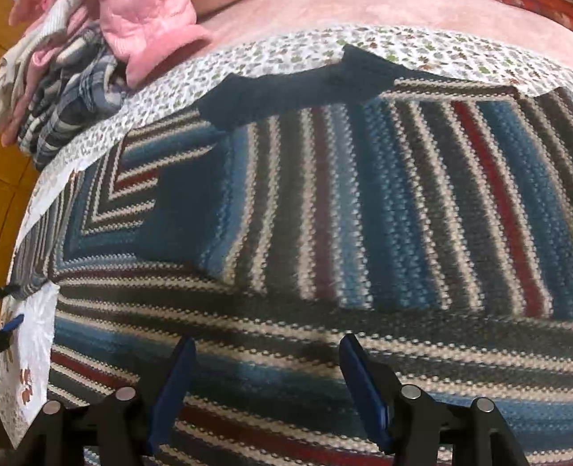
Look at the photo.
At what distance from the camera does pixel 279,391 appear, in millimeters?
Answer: about 131 millimeters
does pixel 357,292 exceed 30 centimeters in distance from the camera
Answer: no
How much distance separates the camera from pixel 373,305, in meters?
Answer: about 0.127 meters
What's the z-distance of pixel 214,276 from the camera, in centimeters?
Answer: about 16.8 centimeters
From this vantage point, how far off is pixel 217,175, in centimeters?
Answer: about 20.0 centimeters
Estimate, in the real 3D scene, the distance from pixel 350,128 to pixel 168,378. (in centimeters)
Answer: about 17.6 centimeters
